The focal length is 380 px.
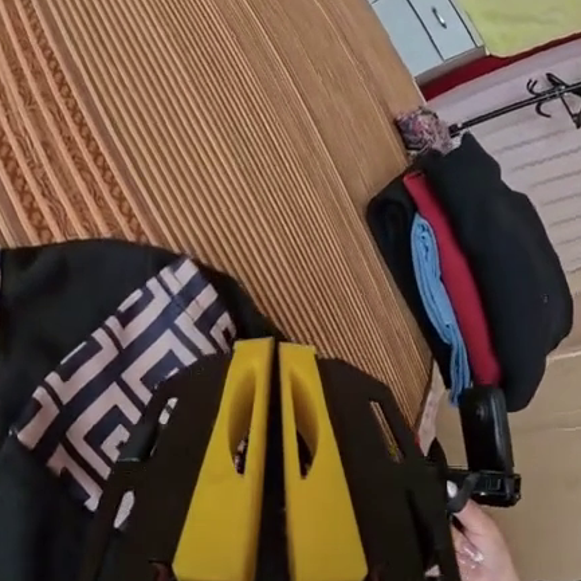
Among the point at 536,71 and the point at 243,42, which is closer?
the point at 243,42

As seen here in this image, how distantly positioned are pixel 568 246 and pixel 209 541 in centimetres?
287.5

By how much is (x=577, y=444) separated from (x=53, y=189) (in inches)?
63.18

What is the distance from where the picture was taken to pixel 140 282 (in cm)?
19.1

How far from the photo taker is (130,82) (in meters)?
0.251

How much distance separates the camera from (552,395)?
4.527ft

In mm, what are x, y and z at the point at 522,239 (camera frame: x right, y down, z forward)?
(313, -78, 462)

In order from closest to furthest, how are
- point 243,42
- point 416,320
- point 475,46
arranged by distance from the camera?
point 243,42
point 416,320
point 475,46

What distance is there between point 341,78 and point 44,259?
1.910 ft

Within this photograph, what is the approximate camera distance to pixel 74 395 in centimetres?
14.6

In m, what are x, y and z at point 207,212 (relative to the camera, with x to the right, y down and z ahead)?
(-0.060, -0.058, 0.273)

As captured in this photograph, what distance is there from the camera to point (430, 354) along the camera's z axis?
1.821 ft

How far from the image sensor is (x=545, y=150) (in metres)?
1.987

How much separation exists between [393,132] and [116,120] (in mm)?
607

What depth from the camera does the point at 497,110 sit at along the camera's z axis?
1.976 m

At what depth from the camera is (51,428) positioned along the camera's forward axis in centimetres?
13.1

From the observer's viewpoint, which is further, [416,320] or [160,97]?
[416,320]

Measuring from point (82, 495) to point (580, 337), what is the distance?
2.239 m

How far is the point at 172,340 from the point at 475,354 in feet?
1.583

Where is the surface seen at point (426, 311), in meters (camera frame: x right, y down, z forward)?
(0.190, 0.026, 0.514)

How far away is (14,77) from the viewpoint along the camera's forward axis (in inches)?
7.03

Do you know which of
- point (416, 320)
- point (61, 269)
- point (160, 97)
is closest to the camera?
point (61, 269)
